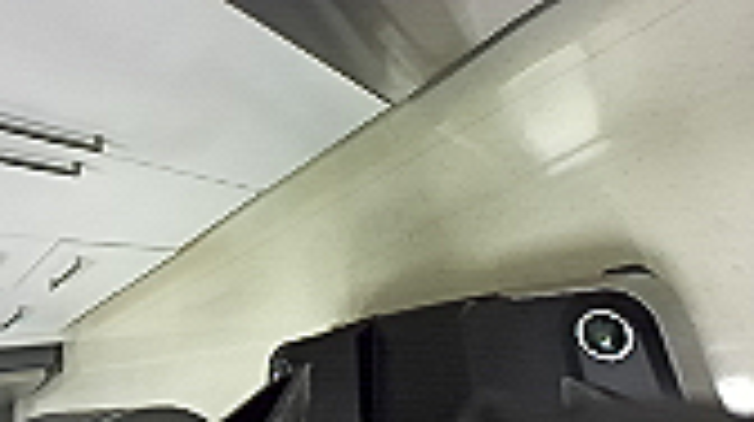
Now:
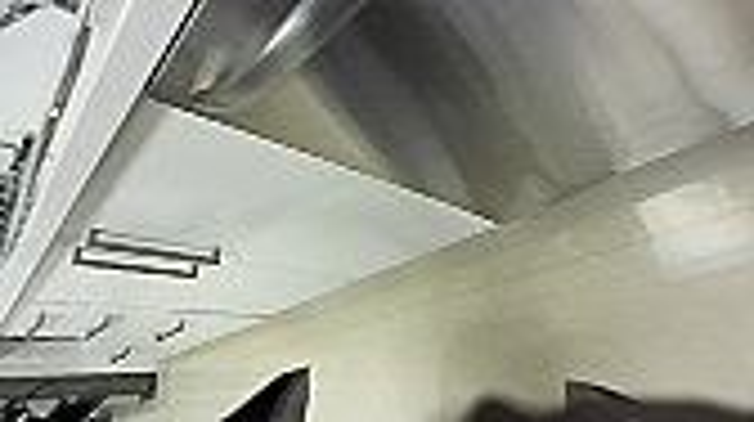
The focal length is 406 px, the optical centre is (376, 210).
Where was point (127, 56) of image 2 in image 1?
out of view
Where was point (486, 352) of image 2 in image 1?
[388, 233]
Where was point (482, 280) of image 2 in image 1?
[382, 170]
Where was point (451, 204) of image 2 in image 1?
[339, 75]
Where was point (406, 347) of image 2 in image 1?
[316, 249]
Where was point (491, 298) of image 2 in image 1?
[390, 184]
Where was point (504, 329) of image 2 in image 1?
[403, 209]
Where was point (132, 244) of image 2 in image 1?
out of view
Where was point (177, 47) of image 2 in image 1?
out of view
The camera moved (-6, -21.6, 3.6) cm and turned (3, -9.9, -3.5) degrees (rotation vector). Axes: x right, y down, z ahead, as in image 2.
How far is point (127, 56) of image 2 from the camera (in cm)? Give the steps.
In image 1: out of view, so can't triangulate
Depth by eye: about 34.9 cm
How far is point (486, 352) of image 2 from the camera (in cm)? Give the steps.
In image 1: (388, 233)
Lens distortion: small
Corrected for the turn = (388, 233) rotated by (-3, 9.9, 3.5) degrees = (457, 258)
Disparity in y = 258 - 352 = -94 px
Pixels from centre = 258 - 210 = 48 px
Depth = (focal length * move down - pixels from centre * move ahead) / disparity = (406 * (-21.6) - 48 * 3.6) / (-94) = (-8769.6 - 172.8) / (-94) = -8942.4 / (-94) = 95.1 cm
